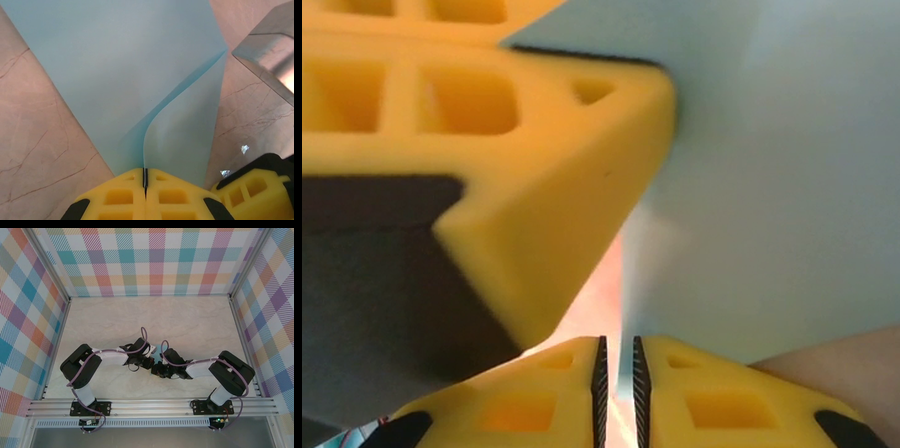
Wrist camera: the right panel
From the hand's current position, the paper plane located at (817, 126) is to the right.
